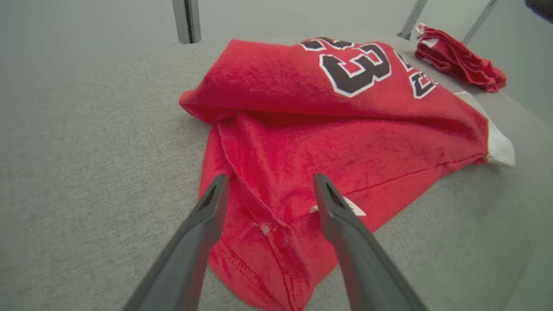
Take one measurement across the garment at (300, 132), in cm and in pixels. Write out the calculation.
Physical span ≈ 17.7 cm
Edges: (229, 43), (377, 227)
Span in the image = √((377 - 229)² + (227 - 43)²) = 236 px
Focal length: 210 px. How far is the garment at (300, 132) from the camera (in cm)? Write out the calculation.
Depth = focal length × physical span / span in the image = 210 × 17.7 / 236 = 15.8 cm
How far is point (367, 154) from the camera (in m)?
0.185
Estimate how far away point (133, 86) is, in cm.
22.8
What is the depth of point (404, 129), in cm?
19.8
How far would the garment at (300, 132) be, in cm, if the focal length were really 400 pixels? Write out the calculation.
Depth = focal length × physical span / span in the image = 400 × 17.7 / 236 = 30.0 cm
